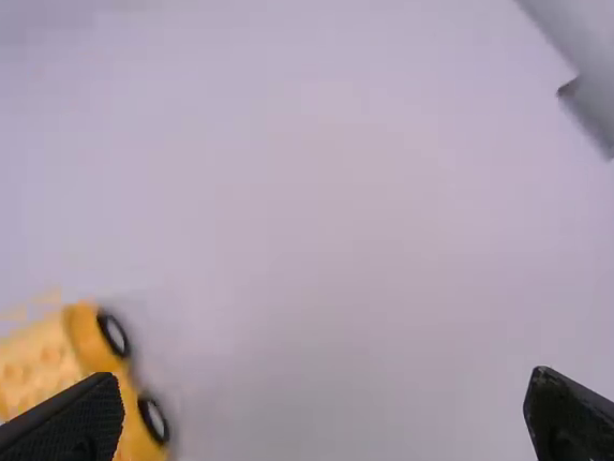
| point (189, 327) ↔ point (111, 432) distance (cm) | 14 |
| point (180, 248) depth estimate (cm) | 24 |
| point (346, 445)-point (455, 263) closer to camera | point (346, 445) |
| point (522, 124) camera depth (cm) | 29 |
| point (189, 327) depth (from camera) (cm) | 23 |
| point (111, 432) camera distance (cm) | 9 |
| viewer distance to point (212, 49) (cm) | 28 |
